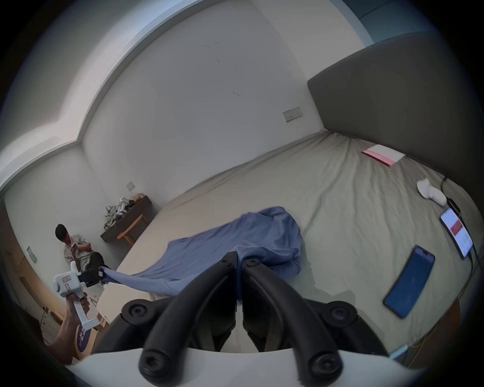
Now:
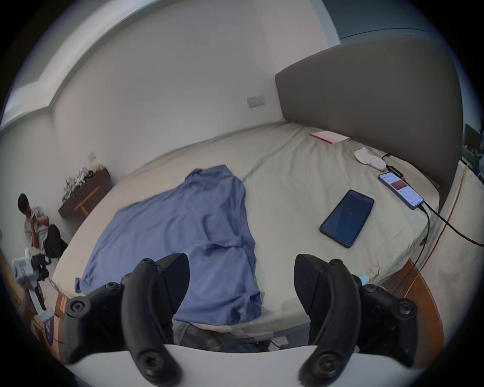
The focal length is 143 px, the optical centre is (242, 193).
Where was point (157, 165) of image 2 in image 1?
[200, 195]
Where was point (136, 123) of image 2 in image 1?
[171, 151]
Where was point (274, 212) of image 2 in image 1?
[343, 283]
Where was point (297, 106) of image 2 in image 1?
[339, 116]
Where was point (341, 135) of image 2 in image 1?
[396, 152]
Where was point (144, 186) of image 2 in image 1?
[189, 223]
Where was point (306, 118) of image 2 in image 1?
[352, 129]
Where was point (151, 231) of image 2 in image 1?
hidden
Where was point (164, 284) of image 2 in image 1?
on the gripper
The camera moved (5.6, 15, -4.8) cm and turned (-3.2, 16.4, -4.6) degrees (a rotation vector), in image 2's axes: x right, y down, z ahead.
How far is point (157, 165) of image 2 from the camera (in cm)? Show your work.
Same point in image 1: (200, 195)
Lens distortion: too large to triangulate
Depth ~ 110.5 cm
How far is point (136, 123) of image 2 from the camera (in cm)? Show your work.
Same point in image 1: (171, 151)
Lens distortion: too large to triangulate
Depth ~ 113.5 cm
